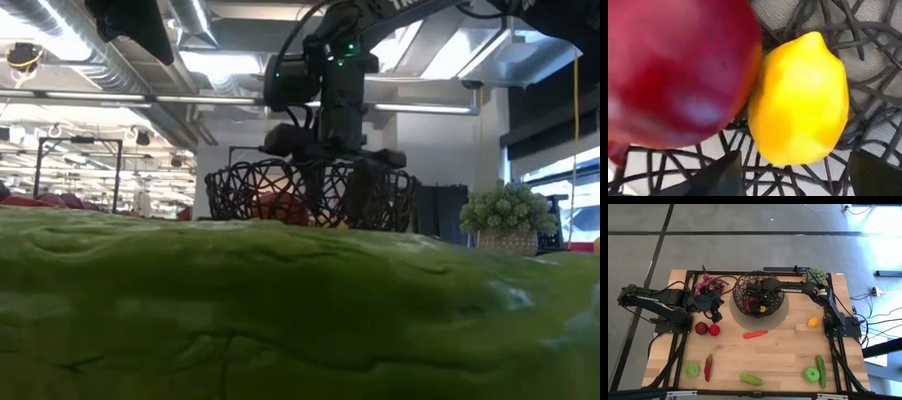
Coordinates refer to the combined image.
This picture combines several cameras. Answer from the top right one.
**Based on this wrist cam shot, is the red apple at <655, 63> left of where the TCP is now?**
yes

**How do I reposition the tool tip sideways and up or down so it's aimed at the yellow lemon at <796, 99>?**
left 0.1cm, up 2.8cm

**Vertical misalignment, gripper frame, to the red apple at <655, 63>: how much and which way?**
up 4.7cm

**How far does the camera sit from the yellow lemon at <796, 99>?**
approximately 10.3cm

